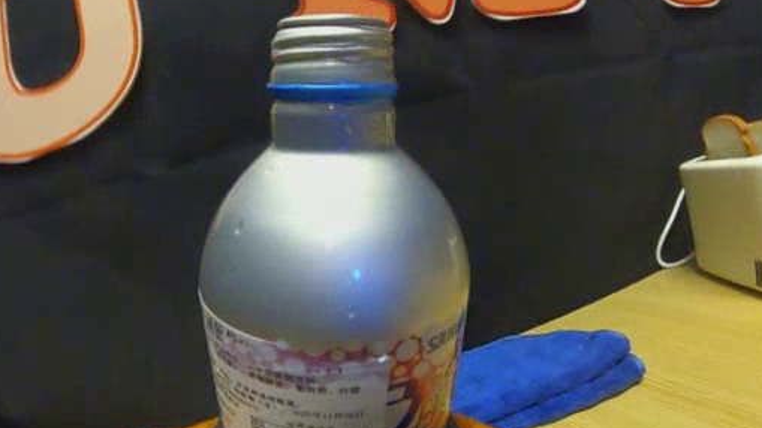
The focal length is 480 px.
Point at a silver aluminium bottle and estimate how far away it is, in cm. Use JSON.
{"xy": [334, 271], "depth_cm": 8.2}
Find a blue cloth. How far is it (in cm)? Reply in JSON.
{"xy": [541, 376], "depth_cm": 29.6}
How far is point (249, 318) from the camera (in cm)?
8.7
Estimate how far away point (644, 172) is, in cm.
48.5
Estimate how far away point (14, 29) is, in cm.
38.5
